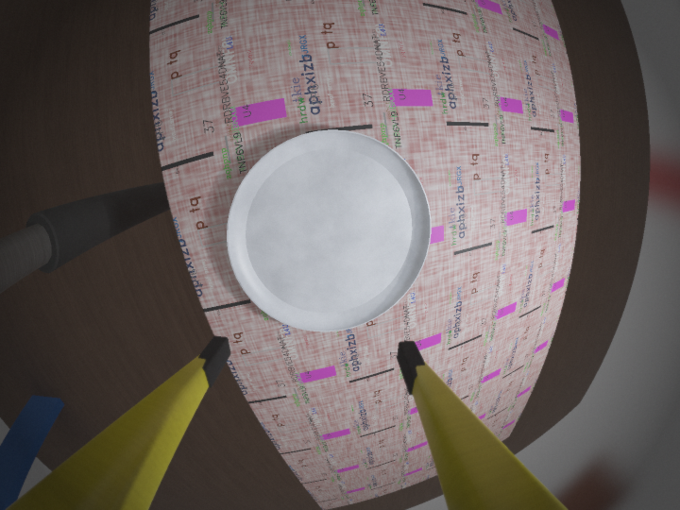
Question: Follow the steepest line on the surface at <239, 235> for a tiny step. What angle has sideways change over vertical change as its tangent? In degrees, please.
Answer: 59 deg

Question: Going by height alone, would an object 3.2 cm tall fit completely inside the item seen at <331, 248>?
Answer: no

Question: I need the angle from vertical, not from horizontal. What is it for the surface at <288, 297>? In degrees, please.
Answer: 89 deg

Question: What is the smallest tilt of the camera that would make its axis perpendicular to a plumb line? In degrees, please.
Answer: 68 deg

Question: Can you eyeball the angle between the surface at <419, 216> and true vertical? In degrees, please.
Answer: 55 deg

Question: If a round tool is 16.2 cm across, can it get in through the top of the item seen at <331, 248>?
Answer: yes

